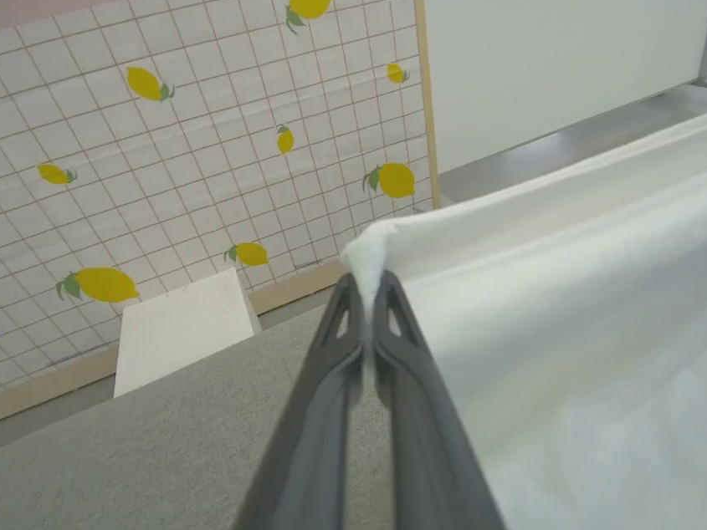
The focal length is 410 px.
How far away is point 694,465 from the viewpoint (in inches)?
7.77

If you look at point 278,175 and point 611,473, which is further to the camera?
point 278,175

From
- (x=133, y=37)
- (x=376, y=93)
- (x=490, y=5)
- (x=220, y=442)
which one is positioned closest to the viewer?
(x=220, y=442)

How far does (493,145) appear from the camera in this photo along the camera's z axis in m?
1.12

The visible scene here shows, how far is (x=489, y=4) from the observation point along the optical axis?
910mm

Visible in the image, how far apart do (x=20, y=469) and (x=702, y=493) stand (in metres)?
0.42

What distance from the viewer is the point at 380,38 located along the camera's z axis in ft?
2.30

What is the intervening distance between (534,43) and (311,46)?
2.158ft

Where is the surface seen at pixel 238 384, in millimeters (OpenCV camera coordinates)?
(-85, 89, 305)

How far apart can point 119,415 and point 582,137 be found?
1.45 meters

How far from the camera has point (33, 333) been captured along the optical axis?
737 millimetres

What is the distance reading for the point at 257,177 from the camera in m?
0.75

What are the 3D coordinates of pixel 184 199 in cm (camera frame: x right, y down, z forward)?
(-29.9, -11.7, 71.7)

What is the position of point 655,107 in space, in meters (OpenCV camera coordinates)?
(1.066, -0.558, 1.397)

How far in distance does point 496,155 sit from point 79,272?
112.5 cm

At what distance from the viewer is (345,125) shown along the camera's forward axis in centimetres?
76.0

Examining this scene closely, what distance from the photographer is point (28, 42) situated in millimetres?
522

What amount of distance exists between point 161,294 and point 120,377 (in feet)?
0.64

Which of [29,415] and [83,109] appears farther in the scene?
[29,415]

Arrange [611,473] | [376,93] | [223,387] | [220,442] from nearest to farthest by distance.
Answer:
[611,473], [220,442], [223,387], [376,93]

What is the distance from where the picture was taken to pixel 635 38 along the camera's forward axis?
1128mm

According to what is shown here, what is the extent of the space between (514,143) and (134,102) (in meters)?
0.96
